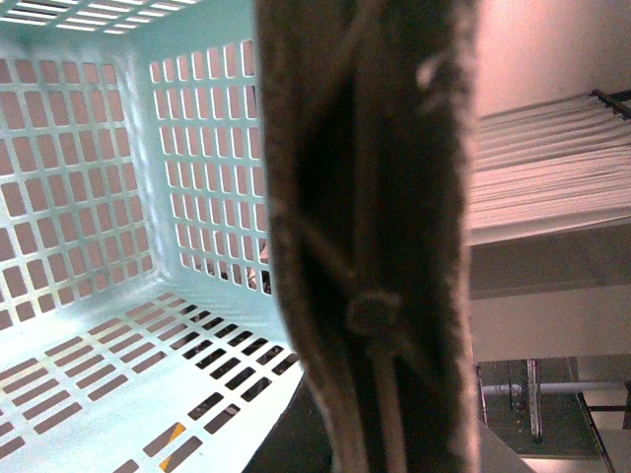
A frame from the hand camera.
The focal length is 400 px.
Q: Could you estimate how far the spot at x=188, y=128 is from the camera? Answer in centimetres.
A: 29.4
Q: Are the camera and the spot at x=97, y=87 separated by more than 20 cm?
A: yes
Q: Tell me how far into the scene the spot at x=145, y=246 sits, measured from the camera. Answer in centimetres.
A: 34.6
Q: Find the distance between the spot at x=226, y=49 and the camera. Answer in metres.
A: 0.259
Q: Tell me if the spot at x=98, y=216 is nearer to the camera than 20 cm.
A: no
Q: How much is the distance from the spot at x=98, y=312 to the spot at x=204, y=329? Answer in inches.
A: 4.0
